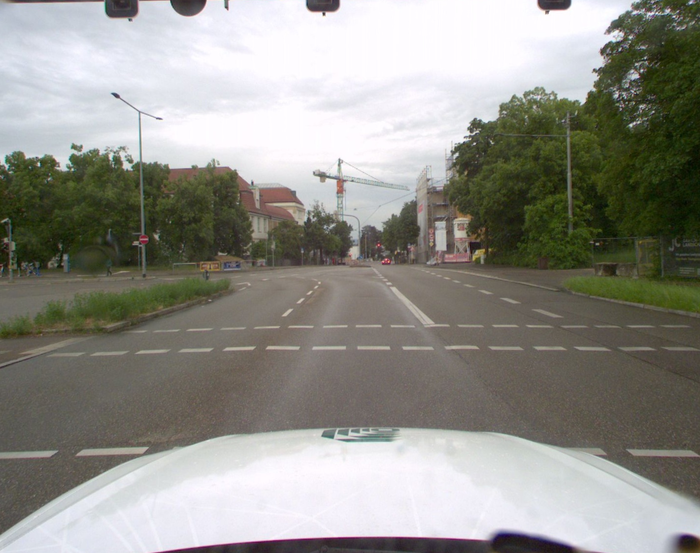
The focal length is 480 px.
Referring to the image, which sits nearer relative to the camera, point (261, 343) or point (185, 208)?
point (261, 343)

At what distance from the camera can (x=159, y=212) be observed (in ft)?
167

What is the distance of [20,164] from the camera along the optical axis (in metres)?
49.1

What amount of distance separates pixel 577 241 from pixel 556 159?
7192 millimetres

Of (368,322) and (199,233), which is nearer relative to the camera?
(368,322)

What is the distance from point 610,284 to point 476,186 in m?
25.3

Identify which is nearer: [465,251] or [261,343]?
[261,343]

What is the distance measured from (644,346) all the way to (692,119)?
14.6 m

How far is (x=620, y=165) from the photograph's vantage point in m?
19.3

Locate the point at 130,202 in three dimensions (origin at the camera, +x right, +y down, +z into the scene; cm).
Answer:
(-2271, -762, 4939)

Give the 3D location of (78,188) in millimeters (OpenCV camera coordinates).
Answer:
(-28476, -9136, 50003)

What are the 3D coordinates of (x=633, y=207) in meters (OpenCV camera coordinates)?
(11.94, -2.90, 19.83)

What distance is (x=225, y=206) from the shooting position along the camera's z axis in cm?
5824

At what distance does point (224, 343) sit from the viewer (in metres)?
8.15

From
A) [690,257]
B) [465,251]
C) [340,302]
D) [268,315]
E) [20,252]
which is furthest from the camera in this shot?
[465,251]

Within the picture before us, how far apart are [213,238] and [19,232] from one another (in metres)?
18.5

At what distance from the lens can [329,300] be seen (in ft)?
49.7

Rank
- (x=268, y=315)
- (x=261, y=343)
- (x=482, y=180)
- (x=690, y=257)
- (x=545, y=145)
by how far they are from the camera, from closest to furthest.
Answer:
(x=261, y=343) → (x=268, y=315) → (x=690, y=257) → (x=545, y=145) → (x=482, y=180)

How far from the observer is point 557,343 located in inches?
308

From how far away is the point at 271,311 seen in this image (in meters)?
12.6

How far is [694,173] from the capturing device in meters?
17.3

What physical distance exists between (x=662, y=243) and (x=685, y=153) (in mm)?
4503

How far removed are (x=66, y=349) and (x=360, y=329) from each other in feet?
16.7
